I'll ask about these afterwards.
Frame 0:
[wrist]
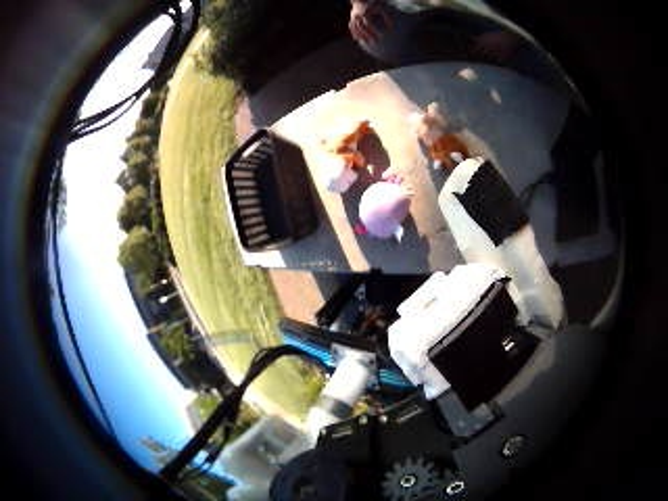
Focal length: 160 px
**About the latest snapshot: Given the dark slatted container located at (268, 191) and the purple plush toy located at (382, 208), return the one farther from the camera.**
The dark slatted container

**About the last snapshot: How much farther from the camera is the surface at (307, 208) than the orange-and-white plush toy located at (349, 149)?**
14.2cm

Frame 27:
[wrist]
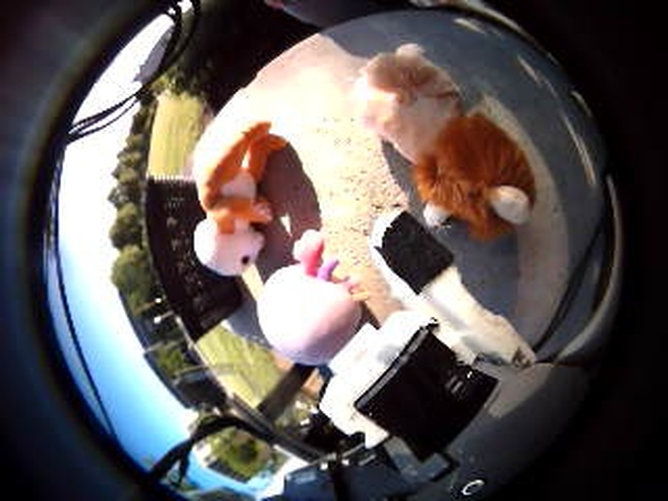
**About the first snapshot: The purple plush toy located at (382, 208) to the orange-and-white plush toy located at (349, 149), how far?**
16.3cm

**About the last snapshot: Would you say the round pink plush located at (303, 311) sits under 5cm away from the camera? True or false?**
False

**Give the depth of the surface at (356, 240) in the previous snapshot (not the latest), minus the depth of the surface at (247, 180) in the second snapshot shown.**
31.3cm

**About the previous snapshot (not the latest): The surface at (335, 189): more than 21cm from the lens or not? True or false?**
True

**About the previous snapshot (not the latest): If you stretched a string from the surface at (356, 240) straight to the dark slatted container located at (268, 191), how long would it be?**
40.7cm

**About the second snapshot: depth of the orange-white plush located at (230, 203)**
14.8cm

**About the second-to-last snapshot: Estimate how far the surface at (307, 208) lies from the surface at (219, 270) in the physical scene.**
296.6cm

